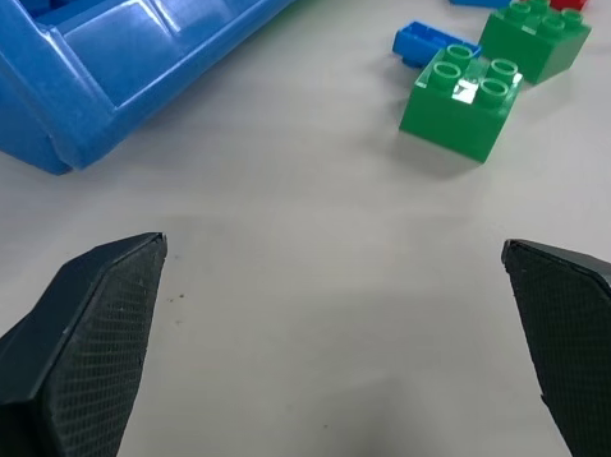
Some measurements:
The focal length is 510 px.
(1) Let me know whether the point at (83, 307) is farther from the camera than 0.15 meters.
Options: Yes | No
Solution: No
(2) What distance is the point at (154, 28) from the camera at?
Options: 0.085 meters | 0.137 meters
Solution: 0.137 meters
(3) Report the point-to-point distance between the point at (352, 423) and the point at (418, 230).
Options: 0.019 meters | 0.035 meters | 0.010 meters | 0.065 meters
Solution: 0.065 meters
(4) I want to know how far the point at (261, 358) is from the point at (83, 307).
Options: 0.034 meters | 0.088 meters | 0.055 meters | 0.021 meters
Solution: 0.055 meters
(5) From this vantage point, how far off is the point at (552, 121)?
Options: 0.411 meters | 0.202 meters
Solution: 0.202 meters
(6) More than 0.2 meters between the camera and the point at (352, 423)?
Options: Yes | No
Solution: No
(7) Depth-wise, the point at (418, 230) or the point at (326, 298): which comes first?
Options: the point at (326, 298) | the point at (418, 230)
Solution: the point at (326, 298)
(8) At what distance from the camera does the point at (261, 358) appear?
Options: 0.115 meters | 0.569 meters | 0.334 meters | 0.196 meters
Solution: 0.115 meters
